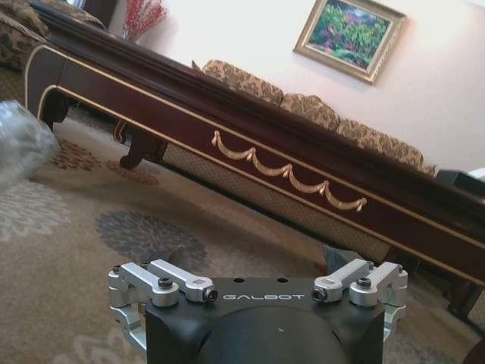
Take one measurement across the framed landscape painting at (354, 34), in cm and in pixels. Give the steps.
Physical span ≈ 79.1 cm
Endpoints: (309, 15), (389, 50)
Span in pixels = sqrt((389 - 309)^2 + (50 - 15)^2) = 87 px
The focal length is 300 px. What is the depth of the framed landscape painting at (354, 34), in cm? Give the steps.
Depth = focal length * physical span / span in pixels = 300 * 79.1 / 87 = 272.8 cm
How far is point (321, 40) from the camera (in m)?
2.70
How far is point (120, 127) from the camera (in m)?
2.17
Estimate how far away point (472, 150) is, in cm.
262.4
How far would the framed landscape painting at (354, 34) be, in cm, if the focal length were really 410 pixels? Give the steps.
Depth = focal length * physical span / span in pixels = 410 * 79.1 / 87 = 372.8 cm
